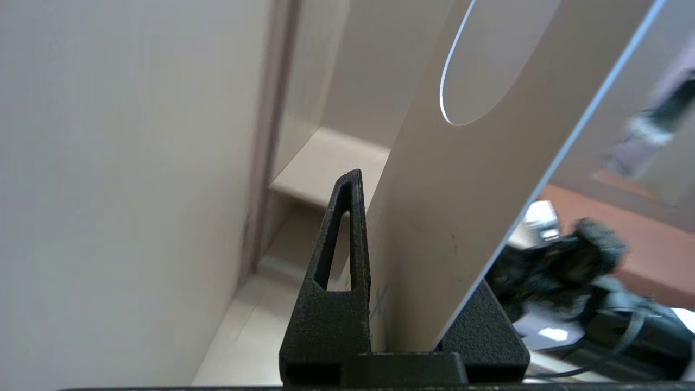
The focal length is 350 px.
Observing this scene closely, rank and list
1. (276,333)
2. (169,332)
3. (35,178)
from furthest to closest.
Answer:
(276,333) → (169,332) → (35,178)

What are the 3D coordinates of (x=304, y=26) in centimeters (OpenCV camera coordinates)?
(-9.9, -38.3, 76.6)

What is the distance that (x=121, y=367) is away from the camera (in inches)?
21.44

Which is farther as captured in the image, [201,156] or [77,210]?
[201,156]

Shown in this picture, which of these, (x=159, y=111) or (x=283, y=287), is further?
(x=283, y=287)

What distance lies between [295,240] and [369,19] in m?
0.764

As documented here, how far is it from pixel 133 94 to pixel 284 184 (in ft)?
2.028

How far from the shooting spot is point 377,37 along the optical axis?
1037mm

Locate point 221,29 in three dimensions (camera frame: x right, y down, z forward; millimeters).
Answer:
(-194, -259, 526)

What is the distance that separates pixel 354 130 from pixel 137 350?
0.889 m

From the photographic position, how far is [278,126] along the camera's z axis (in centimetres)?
86.6

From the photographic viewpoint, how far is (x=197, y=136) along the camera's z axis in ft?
1.822

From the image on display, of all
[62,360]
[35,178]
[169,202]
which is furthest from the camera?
[169,202]

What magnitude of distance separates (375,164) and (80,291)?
905mm

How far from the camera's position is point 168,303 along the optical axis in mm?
631

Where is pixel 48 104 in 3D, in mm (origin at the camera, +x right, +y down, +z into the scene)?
(-258, -83, 297)

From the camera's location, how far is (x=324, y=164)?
112.4 cm

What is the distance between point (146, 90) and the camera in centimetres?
40.8

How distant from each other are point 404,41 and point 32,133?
0.948m

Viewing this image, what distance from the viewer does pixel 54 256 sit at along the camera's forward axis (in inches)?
13.84

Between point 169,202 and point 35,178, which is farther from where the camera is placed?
point 169,202

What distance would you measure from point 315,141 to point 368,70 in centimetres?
28.7

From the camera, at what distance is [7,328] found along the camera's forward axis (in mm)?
326
